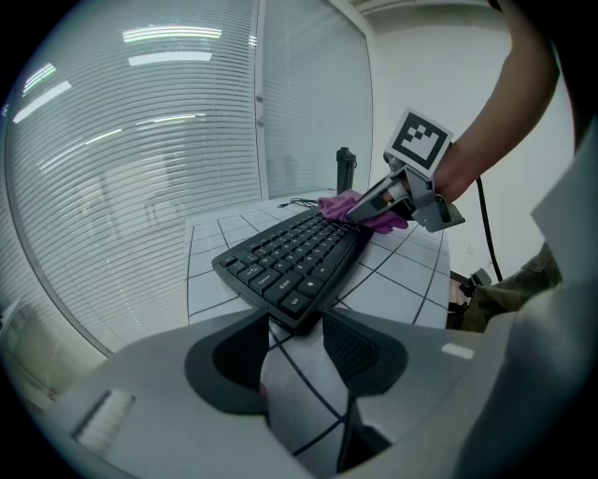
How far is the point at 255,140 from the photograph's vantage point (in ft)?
1.61

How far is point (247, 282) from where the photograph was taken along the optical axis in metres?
0.13

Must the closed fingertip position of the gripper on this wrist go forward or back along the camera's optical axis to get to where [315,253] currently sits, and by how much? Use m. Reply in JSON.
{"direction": "forward", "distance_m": 0.063}

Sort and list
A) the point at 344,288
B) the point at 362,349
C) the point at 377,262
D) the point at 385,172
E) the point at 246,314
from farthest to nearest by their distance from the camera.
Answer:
the point at 385,172 > the point at 377,262 > the point at 344,288 > the point at 246,314 > the point at 362,349

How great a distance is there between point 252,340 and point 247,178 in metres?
0.59

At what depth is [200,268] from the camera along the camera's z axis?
0.18m

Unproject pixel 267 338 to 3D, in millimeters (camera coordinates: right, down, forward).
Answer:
(-23, 72, 88)

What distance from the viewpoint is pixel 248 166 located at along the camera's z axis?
20.33 inches

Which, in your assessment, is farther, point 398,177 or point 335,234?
point 335,234

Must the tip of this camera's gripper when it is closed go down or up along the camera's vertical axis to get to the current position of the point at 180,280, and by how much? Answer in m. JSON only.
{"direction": "down", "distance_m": 0.120}

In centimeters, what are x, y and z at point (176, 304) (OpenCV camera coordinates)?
(-56.0, 29.8, 48.6)

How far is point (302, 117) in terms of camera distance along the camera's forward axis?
56.8cm

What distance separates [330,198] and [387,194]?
5.04 inches

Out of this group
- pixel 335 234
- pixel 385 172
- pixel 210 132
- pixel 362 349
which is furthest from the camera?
pixel 385 172

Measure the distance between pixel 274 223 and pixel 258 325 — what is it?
0.28m

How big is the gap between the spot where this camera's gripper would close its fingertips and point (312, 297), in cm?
0.8

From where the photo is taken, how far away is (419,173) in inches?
5.01

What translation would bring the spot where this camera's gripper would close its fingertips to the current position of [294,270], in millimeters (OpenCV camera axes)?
(-13, -20, 35)

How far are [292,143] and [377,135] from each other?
0.90 m

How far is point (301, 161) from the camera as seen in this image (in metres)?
0.67

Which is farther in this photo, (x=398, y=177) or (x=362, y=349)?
(x=398, y=177)

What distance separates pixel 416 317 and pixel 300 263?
132 mm

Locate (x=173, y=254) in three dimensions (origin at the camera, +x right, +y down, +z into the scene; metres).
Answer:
(-0.487, 0.057, 0.437)

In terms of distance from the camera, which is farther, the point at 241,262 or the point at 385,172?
the point at 385,172

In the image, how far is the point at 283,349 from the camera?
0.09 m

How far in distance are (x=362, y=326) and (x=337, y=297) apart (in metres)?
0.07

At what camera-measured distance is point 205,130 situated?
367 mm
